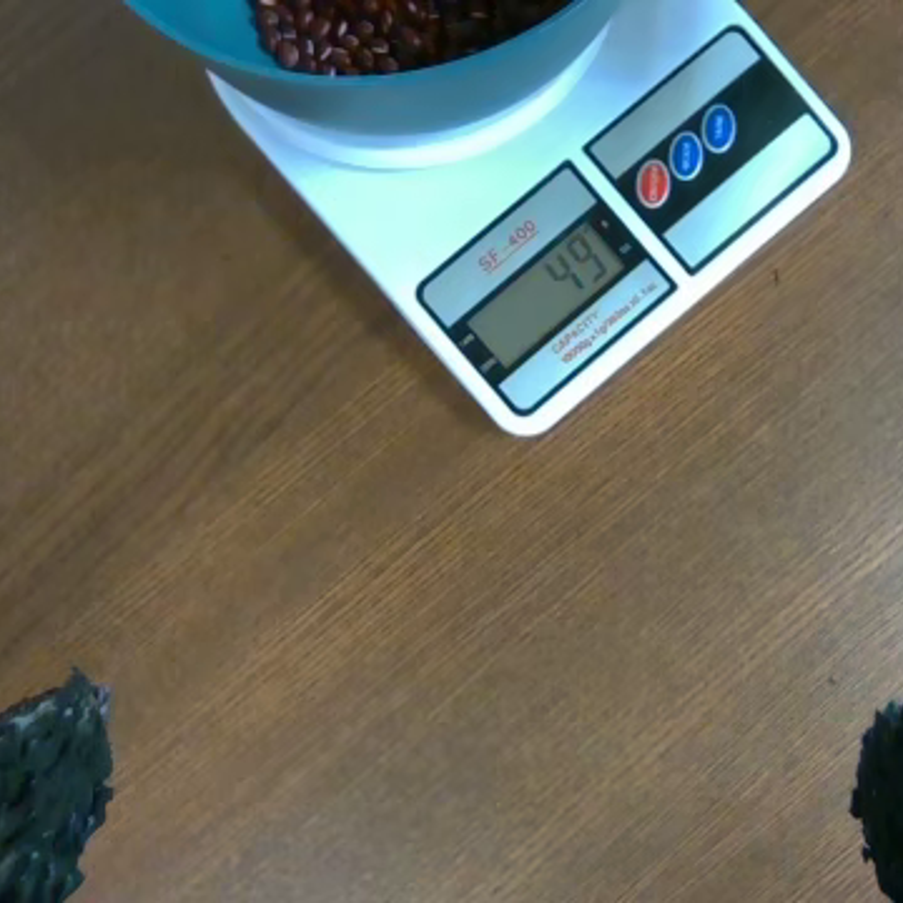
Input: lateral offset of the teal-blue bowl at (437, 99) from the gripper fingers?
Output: Left 1.5 centimetres
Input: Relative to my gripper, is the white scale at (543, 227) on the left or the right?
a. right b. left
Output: a
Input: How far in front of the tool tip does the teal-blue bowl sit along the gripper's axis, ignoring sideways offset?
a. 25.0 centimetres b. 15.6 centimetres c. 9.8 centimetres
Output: b
